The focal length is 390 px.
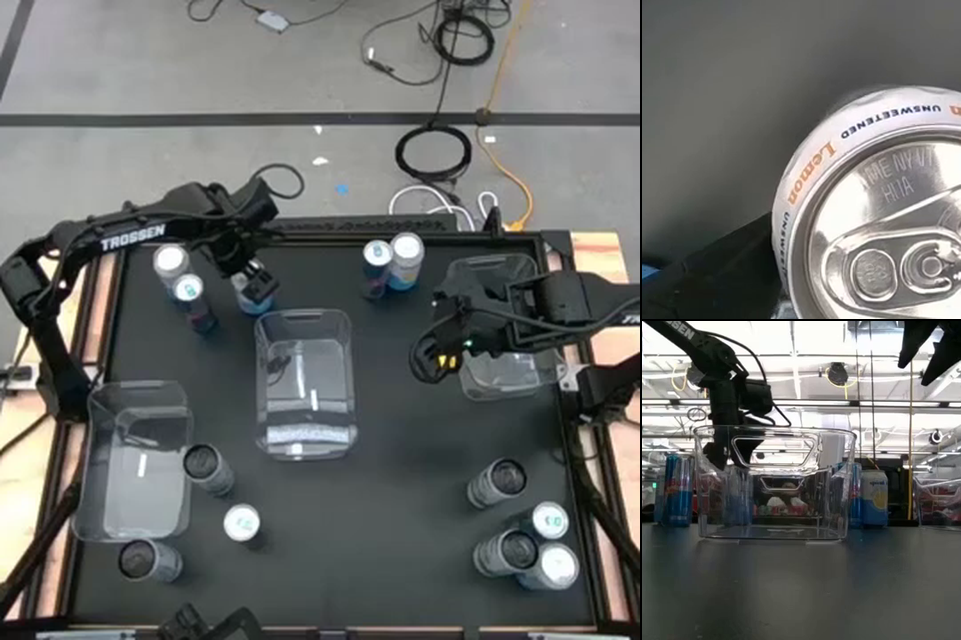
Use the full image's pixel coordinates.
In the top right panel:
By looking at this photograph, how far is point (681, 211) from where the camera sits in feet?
0.678

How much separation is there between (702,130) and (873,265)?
0.137 metres

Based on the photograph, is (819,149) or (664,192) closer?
(819,149)

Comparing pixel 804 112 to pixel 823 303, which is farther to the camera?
pixel 804 112

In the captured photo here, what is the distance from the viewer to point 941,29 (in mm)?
174

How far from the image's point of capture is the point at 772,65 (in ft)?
0.616

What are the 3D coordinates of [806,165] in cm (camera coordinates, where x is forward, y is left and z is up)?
(8.5, -0.1, -0.1)

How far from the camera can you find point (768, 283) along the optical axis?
94 mm

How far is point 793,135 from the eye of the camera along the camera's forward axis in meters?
0.192

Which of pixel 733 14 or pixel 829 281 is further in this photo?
pixel 733 14

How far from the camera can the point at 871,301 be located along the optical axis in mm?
82

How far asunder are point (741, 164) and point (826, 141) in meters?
0.119

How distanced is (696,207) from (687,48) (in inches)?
2.97

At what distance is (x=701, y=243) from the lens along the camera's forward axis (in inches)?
8.20

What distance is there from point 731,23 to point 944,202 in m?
0.145

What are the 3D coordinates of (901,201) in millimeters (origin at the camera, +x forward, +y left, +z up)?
(77, -20, -9)

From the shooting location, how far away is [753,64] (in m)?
0.189
